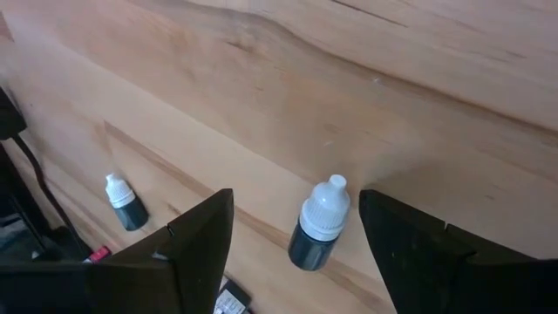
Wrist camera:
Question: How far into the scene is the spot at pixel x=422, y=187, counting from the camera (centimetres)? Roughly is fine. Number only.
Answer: 10

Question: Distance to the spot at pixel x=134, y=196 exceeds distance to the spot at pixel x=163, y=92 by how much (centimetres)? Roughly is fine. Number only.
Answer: 8

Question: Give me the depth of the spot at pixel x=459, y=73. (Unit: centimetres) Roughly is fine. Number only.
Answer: 7

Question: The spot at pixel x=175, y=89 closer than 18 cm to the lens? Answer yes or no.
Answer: yes

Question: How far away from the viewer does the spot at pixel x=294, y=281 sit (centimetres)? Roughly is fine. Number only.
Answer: 17

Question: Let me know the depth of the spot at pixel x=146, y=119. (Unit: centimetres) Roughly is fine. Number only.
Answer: 17

